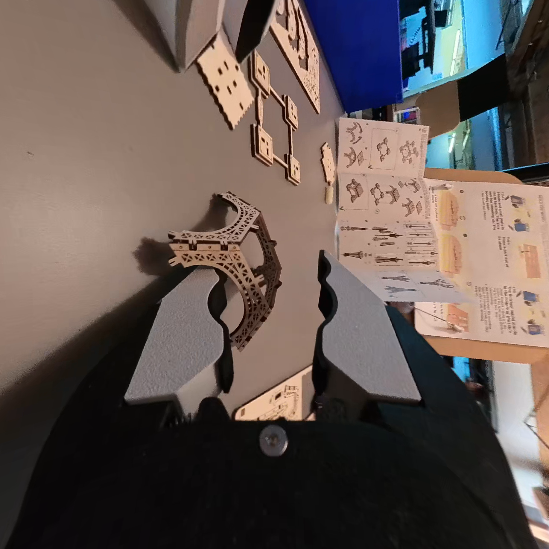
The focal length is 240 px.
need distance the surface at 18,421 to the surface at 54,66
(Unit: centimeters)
Roughly 11.8 centimetres.
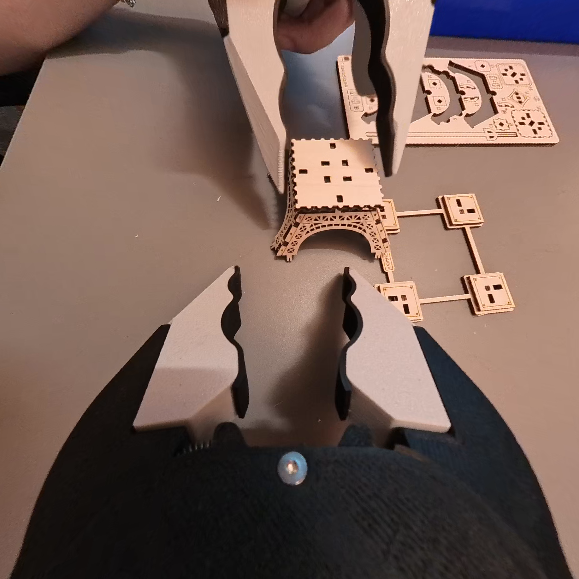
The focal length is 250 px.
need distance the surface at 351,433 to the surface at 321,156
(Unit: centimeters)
Roughly 13.4 centimetres.
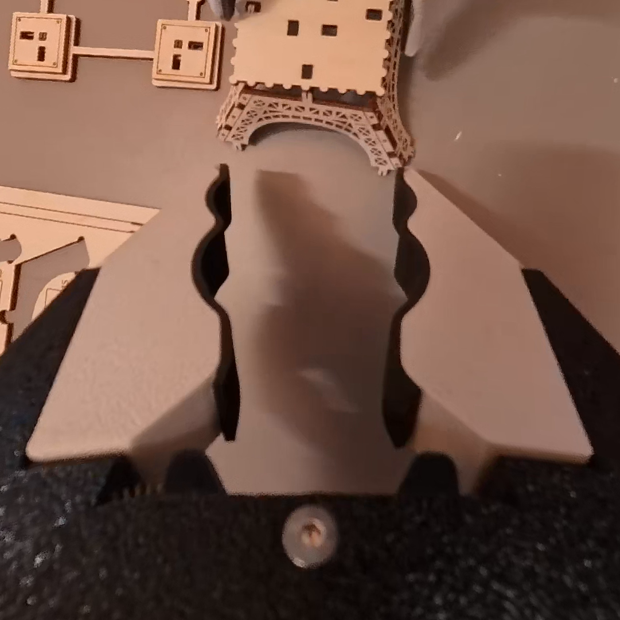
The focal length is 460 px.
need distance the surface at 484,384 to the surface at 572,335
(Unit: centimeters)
Roughly 2.1 centimetres.
